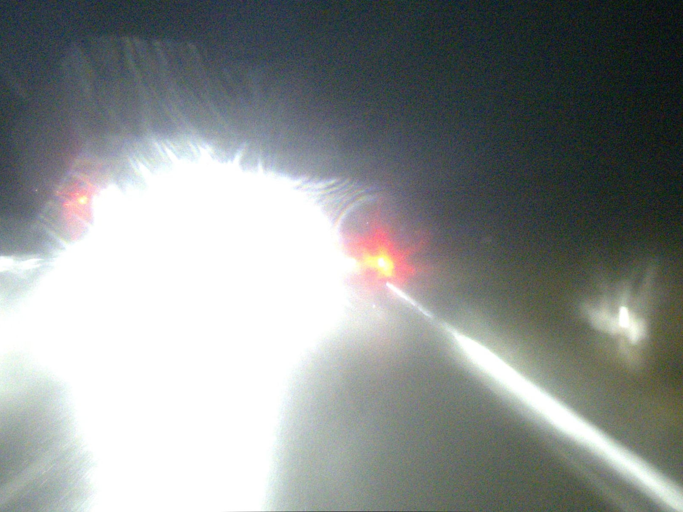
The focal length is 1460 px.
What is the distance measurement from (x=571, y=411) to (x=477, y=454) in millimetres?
2149

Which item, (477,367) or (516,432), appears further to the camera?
(477,367)

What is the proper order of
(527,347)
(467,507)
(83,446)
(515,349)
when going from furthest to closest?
1. (515,349)
2. (527,347)
3. (83,446)
4. (467,507)

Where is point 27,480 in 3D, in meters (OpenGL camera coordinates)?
(-1.89, -1.34, -8.81)

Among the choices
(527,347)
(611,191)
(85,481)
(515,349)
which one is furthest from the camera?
(611,191)

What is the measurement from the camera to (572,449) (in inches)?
407

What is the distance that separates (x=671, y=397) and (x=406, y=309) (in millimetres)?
17105

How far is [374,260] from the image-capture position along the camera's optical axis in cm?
2740

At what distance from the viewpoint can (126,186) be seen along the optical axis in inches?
2524

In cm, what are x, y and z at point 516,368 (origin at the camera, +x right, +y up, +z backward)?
(193, -123, -1608)

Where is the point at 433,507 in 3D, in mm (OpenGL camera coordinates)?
(518, -1398, -8186)

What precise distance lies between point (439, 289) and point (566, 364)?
13.5 m

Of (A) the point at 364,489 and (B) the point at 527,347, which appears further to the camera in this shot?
(B) the point at 527,347

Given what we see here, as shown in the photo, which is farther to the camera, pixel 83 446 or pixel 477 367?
pixel 477 367

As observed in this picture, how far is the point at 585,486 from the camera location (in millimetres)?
8926

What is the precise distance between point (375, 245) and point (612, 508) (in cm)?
1923

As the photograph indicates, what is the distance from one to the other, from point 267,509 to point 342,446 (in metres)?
2.44

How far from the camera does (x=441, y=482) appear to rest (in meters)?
9.11

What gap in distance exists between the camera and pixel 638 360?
40.9 feet

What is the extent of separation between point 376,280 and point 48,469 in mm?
18286

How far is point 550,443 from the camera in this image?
1040 centimetres

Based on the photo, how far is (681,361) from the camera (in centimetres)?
1236

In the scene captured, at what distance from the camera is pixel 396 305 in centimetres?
2728
